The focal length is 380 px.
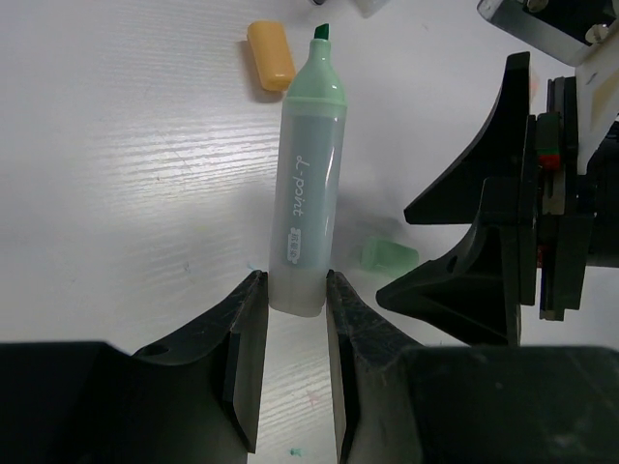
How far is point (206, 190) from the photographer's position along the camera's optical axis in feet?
0.689

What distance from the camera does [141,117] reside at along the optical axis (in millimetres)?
199

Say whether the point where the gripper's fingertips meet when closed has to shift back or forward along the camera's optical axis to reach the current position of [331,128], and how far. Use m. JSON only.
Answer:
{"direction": "back", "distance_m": 0.023}

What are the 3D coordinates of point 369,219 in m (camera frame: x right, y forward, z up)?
(0.040, 0.263, 0.012)

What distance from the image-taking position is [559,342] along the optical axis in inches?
13.78

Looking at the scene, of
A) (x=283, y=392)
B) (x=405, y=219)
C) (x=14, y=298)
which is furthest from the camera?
(x=405, y=219)

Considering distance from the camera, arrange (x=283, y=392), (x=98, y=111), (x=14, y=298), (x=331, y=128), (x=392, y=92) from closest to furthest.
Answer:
(x=331, y=128) → (x=14, y=298) → (x=98, y=111) → (x=283, y=392) → (x=392, y=92)

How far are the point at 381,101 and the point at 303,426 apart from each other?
231mm

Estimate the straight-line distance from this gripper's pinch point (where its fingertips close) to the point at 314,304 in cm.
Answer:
1.5

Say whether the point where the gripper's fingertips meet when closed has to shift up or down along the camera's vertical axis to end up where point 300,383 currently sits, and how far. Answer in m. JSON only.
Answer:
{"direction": "down", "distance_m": 0.068}

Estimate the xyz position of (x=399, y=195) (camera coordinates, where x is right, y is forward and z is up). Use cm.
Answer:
(6.5, 28.0, 3.1)

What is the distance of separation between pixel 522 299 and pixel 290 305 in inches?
3.64

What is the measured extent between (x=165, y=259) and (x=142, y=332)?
3.7cm

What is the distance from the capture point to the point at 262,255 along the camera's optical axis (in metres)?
0.220

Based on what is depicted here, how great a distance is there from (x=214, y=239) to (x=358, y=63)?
17.5 cm

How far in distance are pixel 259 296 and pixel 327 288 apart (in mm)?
24

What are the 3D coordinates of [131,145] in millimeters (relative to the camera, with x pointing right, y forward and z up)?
(-94, 194, 48)

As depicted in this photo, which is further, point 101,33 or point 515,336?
point 101,33

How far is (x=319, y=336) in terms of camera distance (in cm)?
23.0

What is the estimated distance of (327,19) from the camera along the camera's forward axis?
274mm

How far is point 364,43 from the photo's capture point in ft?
0.946

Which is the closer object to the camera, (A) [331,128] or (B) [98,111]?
(A) [331,128]

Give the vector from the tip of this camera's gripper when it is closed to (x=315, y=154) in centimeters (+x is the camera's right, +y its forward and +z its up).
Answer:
(0.7, -2.2, 4.4)

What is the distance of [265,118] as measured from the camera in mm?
236

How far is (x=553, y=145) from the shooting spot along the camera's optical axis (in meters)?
0.131

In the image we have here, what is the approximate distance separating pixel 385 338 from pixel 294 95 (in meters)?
0.086

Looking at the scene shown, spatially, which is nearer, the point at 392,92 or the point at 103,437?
the point at 103,437
